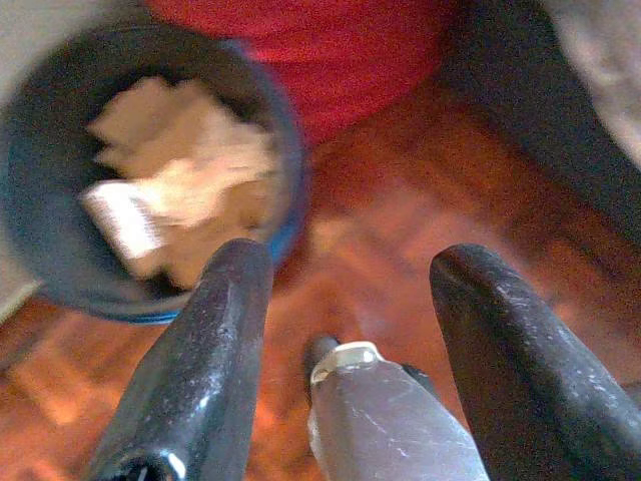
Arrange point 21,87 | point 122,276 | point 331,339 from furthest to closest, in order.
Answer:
point 331,339 → point 122,276 → point 21,87

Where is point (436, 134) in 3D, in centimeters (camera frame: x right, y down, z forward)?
(21.7, -19.8, 73.8)

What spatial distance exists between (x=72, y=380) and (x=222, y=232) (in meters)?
0.419

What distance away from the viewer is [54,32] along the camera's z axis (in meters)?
0.405

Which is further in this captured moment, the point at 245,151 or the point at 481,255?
the point at 245,151

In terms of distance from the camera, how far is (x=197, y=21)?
0.387 m

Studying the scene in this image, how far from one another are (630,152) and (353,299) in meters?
0.423

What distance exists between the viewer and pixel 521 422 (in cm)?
6.3

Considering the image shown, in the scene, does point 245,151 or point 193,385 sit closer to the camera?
point 193,385

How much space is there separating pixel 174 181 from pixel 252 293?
1.693ft

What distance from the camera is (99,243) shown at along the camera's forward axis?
1.639ft

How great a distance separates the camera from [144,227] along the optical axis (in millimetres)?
530

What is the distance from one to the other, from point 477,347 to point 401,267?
0.604 metres

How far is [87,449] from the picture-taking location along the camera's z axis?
2.187 ft

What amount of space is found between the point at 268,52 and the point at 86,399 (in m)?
0.630

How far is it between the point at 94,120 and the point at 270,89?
23.8cm

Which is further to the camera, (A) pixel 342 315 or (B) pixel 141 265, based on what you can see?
(A) pixel 342 315

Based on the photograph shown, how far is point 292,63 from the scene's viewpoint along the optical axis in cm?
45.8

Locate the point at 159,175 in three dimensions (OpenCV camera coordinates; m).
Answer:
(-0.216, -0.091, 0.551)

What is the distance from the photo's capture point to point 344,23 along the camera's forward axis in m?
0.446

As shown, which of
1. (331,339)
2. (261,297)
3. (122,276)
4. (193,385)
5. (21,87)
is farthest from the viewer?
(331,339)

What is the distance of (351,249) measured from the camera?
681 millimetres

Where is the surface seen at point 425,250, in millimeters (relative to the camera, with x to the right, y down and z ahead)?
(180, 12, 678)
